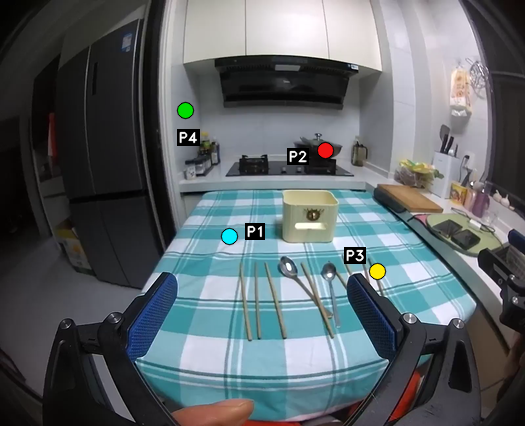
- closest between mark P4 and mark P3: mark P3
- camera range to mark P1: 644 mm
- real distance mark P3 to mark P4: 1250 mm
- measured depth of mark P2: 1128 mm
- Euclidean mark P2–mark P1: 830 mm
